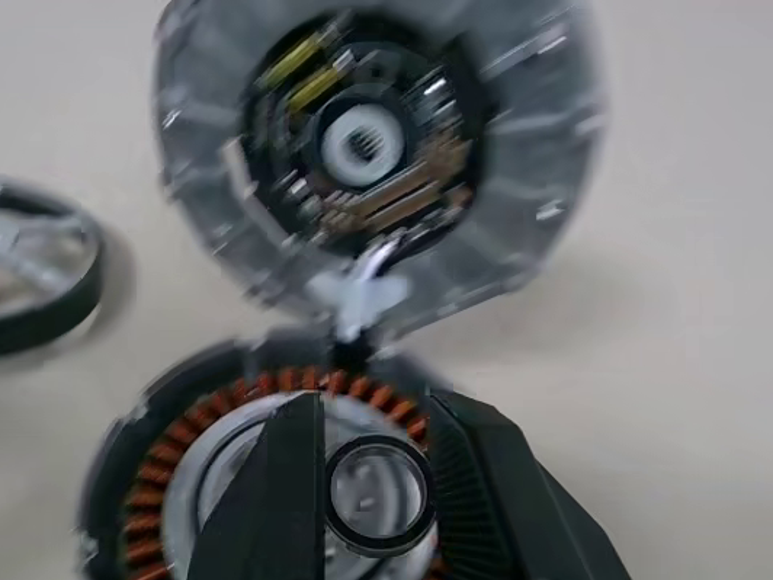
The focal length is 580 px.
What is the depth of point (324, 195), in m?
0.136
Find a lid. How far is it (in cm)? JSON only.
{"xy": [403, 141], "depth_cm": 12.5}
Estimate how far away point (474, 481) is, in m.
0.072
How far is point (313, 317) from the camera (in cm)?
15.2
